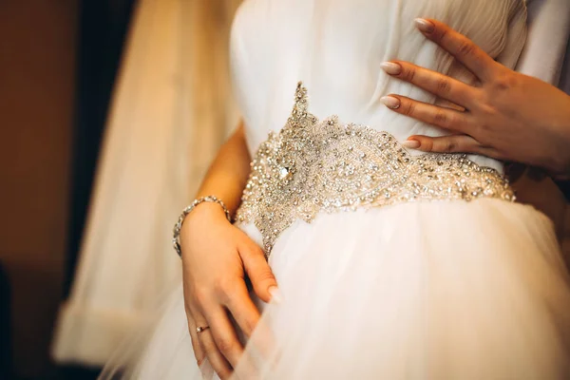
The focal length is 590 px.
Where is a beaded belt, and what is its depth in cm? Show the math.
Location: (349, 174)
Opposite edges: (250, 174), (497, 172)
Size in pixels = sqrt((497 - 250)**2 + (174 - 172)**2) = 247 px
Actual size ~ 23.0 cm
Depth = focal length * actual size / size in pixels = 590 * 23.0 / 247 = 54.9 cm
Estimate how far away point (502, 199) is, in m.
0.531
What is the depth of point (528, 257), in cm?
48.7
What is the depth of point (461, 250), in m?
0.482
